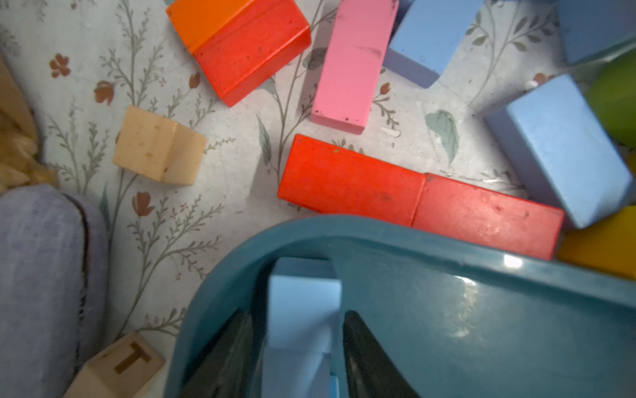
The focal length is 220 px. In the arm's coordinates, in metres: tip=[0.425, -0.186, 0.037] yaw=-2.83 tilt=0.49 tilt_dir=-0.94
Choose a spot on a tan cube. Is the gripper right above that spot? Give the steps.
Tan cube: at (118, 373)
Going straight down, the gripper lands at: (310, 296)
Gap right in the picture ≈ -0.100 m
Gap up in the picture ≈ -0.038 m
Picture right, in the arm's axes = (cos(yaw), sin(yaw)) = (cos(-2.83), sin(-2.83)) = (-0.952, -0.307)
Picture up, in the arm's axes = (-sin(yaw), cos(yaw)) = (0.307, -0.952)
Move = gap right × picture right + gap up × picture up = -0.100 × (-0.952, -0.307) + (-0.038) × (0.307, -0.952) = (0.084, 0.067) m
New position = tip + move = (0.425, -0.186) + (0.084, 0.067) = (0.509, -0.119) m
Distance to move = √(0.084² + 0.067²) = 0.107 m
Lined up (within 0.02 m)? 0.107 ≥ 0.02, so no
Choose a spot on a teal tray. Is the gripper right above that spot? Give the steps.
Teal tray: at (487, 322)
Going straight down, the gripper lands at: (310, 296)
Gap right in the picture ≈ 0.085 m
Gap up in the picture ≈ -0.005 m
Picture right, in the arm's axes = (cos(yaw), sin(yaw)) = (cos(-2.83), sin(-2.83)) = (-0.952, -0.307)
Picture up, in the arm's axes = (-sin(yaw), cos(yaw)) = (0.307, -0.952)
Move = gap right × picture right + gap up × picture up = 0.085 × (-0.952, -0.307) + (-0.005) × (0.307, -0.952) = (-0.082, -0.021) m
New position = tip + move = (0.425, -0.186) + (-0.082, -0.021) = (0.343, -0.207) m
Distance to move = √((-0.082)² + (-0.021)²) = 0.085 m
Lined up (within 0.02 m)? 0.085 ≥ 0.02, so no
